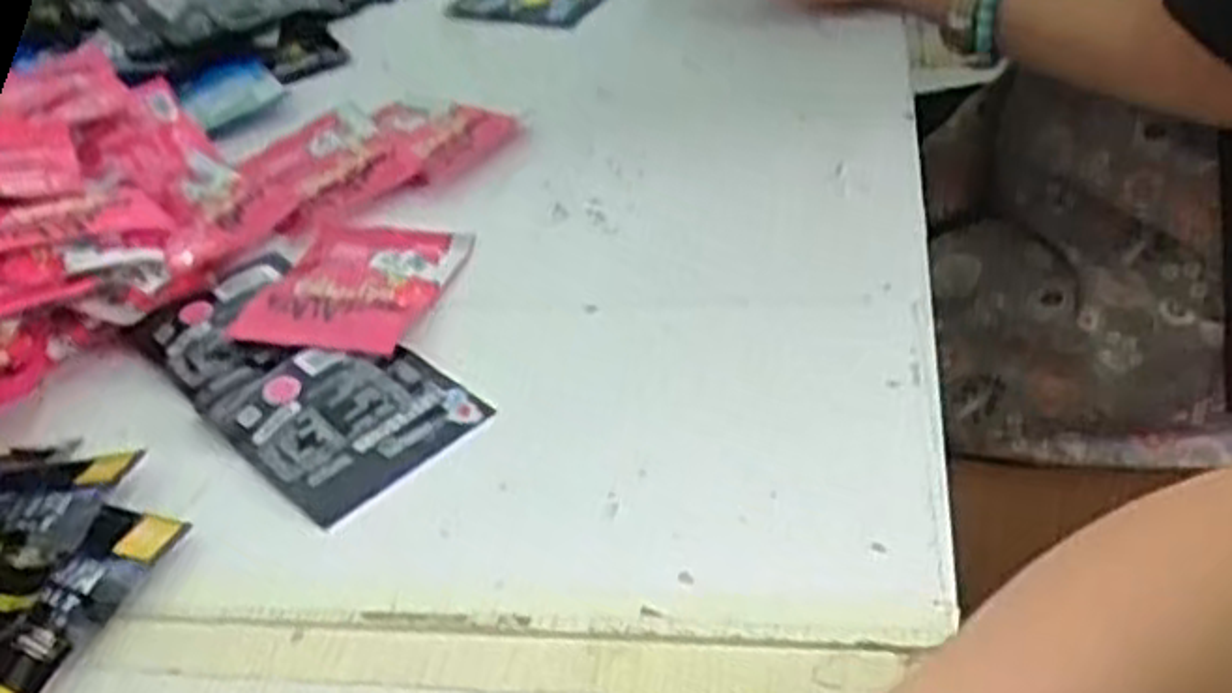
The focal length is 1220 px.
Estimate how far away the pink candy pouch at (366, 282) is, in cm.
59.9
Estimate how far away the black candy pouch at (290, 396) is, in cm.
55.1
